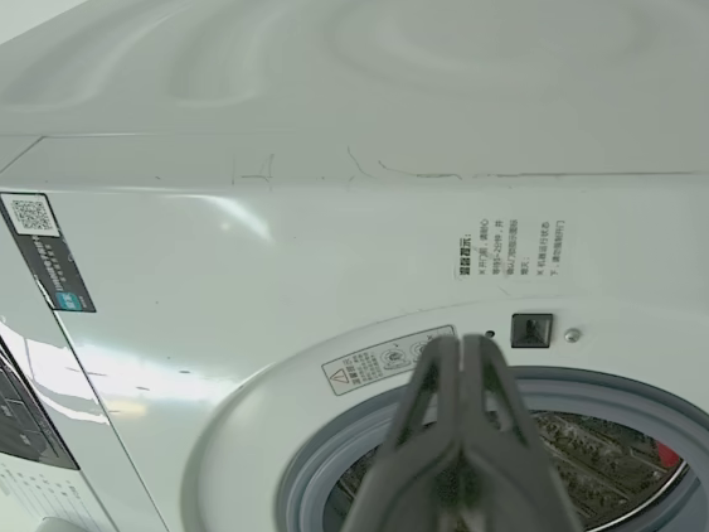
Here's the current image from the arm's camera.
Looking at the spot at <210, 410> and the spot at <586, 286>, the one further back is the spot at <210, 410>.
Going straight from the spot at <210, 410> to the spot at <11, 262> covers twelve centimetres.
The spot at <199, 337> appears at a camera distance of thirty-three centimetres.
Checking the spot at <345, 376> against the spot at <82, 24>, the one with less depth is the spot at <345, 376>.
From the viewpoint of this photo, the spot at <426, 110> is thirty-three centimetres away.
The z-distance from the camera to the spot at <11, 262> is thirty-two centimetres.
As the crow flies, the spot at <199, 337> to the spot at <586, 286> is twenty centimetres.
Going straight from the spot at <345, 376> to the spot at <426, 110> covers fifteen centimetres.
